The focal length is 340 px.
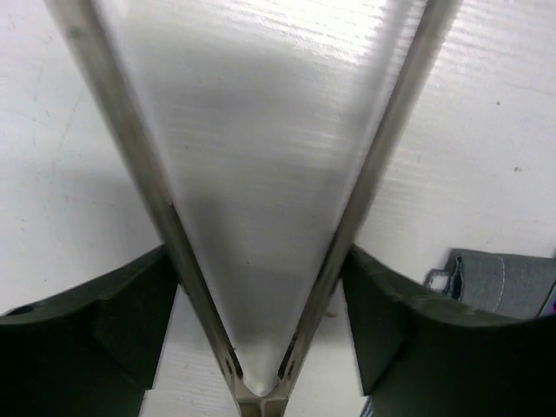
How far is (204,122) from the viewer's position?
0.420 feet

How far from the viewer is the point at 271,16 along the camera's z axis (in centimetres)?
11.3

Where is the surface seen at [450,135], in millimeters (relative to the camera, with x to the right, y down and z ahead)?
(68, -29, 129)

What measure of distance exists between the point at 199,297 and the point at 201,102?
8.8 centimetres

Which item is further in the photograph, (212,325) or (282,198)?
(212,325)

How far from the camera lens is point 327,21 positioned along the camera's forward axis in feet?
0.374

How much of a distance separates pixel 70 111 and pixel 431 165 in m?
0.140

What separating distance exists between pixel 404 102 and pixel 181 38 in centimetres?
8.3

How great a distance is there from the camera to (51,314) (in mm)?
72

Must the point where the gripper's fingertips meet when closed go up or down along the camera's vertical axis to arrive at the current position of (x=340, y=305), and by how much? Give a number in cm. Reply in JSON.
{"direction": "down", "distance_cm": 2.8}

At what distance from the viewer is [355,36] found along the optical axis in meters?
0.116

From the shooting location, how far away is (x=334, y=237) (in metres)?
0.148

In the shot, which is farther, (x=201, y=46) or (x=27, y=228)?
(x=27, y=228)

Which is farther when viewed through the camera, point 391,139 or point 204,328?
point 204,328

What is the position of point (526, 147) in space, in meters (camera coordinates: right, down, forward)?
(0.099, -0.025, 0.131)

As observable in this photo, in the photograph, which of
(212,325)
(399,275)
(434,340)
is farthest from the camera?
(212,325)

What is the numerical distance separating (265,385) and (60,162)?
148 mm

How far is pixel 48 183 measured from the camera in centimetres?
13.8

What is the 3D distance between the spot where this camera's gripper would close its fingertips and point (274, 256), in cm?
0.8

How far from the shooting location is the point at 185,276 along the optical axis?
0.156m

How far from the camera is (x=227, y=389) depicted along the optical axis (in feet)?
0.611

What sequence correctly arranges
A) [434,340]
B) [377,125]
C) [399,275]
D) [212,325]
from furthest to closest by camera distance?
[212,325] > [377,125] > [399,275] > [434,340]

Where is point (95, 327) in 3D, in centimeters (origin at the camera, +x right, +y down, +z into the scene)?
(-4.2, 2.7, 8.1)

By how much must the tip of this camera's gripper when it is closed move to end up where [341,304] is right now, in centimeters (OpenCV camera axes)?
(3.9, 2.7, 1.3)

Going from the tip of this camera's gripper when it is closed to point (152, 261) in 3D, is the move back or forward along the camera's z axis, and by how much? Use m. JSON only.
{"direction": "back", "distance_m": 0.031}

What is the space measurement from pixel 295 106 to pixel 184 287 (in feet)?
0.311

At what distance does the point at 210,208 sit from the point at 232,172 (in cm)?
1.9
